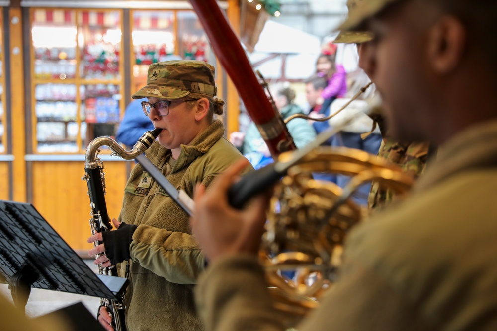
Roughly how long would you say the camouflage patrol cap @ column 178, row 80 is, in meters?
~0.25 m

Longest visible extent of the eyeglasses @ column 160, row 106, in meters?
~0.17 m

